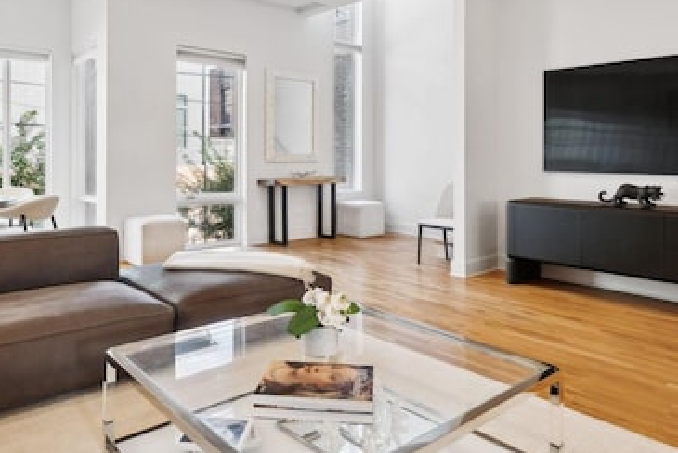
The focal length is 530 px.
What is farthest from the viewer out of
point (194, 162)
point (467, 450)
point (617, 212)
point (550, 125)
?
point (194, 162)

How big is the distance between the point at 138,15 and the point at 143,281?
3.22 metres

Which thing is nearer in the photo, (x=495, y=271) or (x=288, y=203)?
(x=495, y=271)

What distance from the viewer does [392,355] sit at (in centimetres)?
218

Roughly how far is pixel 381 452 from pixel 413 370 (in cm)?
56

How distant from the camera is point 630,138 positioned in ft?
13.8

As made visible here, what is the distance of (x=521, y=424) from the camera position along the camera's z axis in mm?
2270

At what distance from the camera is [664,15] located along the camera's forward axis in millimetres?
3938

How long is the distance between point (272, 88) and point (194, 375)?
470 centimetres

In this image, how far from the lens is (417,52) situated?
697 centimetres

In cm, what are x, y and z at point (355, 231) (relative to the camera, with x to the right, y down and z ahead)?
(20, 3, 691)

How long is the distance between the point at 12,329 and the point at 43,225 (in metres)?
3.86

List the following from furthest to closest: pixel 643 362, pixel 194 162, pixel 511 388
pixel 194 162 → pixel 643 362 → pixel 511 388

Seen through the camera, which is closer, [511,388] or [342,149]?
[511,388]

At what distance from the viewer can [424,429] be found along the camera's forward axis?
1.56 m

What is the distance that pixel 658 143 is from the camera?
406 cm

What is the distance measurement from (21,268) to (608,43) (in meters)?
4.43

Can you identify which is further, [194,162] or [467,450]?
[194,162]

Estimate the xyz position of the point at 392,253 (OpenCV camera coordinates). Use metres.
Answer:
(0.57, 0.26, 5.88)

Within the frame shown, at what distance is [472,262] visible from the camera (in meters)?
4.86

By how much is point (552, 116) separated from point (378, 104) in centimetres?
328

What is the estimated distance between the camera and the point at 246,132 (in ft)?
19.6

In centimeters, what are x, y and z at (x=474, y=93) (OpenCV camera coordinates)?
(120, -121, 472)
